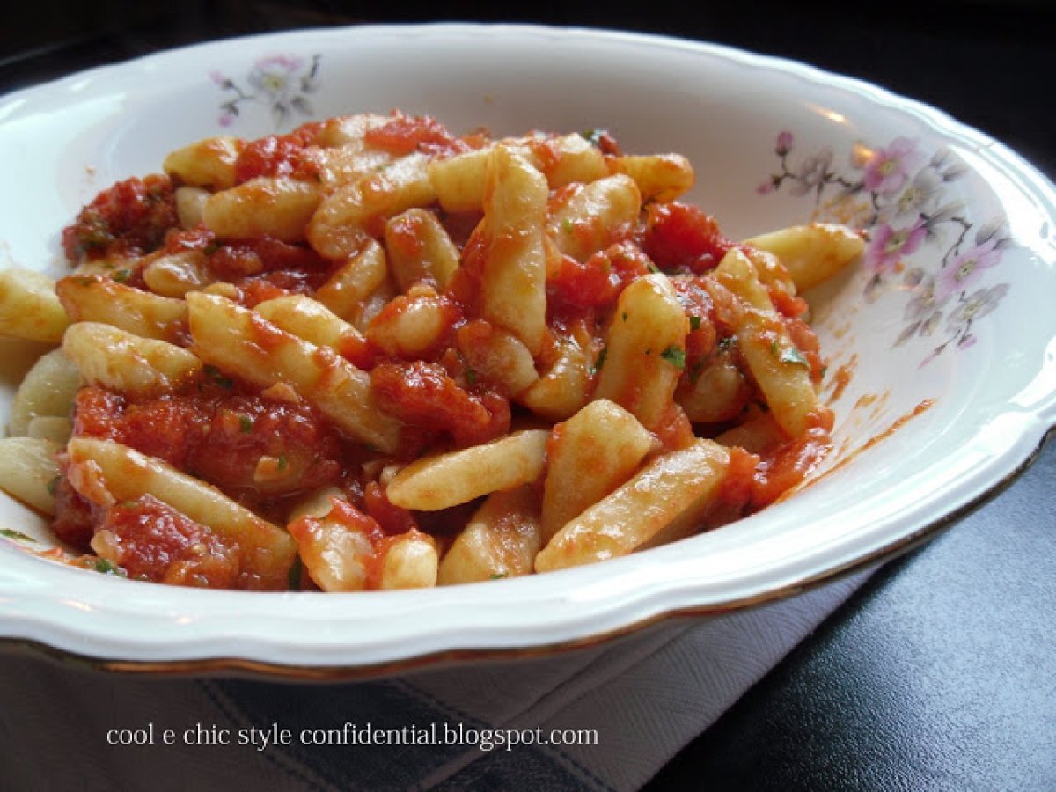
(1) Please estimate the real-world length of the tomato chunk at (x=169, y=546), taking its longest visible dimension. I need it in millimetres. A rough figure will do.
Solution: 26
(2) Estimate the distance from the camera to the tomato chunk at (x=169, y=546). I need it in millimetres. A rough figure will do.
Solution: 265
